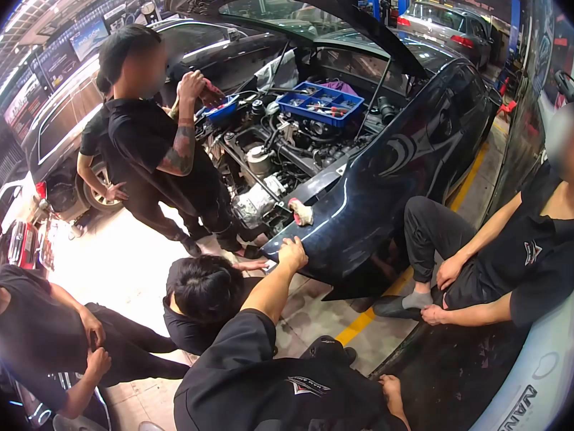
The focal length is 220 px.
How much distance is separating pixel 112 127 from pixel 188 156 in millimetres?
296

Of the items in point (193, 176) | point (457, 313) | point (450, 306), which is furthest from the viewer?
point (193, 176)

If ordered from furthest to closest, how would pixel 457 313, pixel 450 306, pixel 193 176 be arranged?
1. pixel 193 176
2. pixel 450 306
3. pixel 457 313

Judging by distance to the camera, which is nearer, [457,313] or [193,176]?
[457,313]

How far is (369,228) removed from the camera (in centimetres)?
133.1

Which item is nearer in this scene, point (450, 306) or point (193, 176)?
point (450, 306)

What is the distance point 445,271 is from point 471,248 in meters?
0.125

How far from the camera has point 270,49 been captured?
2217 millimetres

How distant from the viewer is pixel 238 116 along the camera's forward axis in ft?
4.749

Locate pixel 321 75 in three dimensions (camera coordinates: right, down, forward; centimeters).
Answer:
(28.7, -115.4, 154.2)

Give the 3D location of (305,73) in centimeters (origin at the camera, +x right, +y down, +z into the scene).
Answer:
(15.1, -117.5, 155.2)

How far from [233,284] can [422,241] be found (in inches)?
26.00

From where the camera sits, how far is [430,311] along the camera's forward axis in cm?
66.3

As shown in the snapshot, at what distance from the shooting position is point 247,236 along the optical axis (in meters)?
1.432

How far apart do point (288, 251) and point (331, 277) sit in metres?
0.303

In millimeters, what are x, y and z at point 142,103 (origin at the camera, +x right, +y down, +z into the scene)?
(-538, -409, 606)

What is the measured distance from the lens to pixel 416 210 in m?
0.679

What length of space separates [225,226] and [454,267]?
3.650ft

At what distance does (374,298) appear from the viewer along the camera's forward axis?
0.999m

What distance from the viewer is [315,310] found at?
4.664 feet

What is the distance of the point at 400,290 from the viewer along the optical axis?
1.342 metres

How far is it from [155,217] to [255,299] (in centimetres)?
128.7
